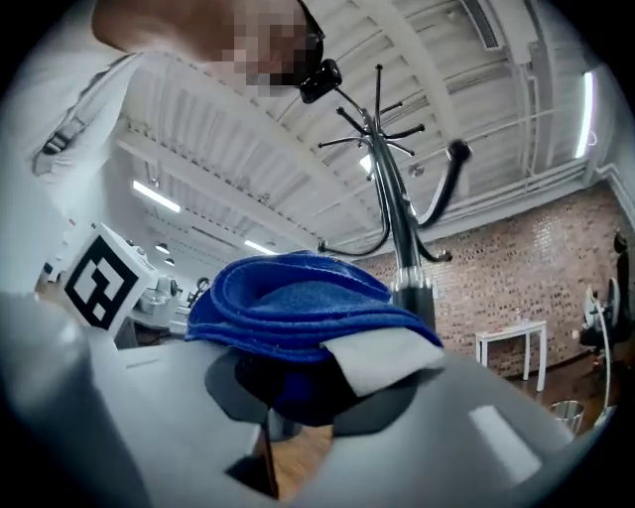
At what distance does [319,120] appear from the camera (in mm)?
1398

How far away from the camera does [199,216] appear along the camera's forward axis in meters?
3.39

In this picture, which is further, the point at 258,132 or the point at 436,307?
the point at 436,307

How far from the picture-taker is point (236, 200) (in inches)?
96.99

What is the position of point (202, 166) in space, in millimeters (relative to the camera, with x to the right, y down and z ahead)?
(-1943, -1449, 2020)

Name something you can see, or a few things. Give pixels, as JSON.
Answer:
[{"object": "pole", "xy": [396, 218]}, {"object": "cloth", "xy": [297, 308]}]

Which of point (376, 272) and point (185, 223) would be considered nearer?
point (376, 272)

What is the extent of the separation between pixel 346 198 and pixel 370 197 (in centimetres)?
56.3

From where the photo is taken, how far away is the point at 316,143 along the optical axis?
1.66 meters

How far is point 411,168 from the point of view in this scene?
50.57 inches

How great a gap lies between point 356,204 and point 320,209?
700mm

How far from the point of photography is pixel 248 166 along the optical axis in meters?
2.05

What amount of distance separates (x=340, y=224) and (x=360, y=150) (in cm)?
163.4

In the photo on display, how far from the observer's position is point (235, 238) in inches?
162.76

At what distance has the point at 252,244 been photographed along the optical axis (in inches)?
126.79

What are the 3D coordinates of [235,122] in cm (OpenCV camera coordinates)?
(-101.6, -162.4, 142.2)

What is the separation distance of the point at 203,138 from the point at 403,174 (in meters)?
2.94

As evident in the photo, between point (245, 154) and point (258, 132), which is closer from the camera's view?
point (258, 132)
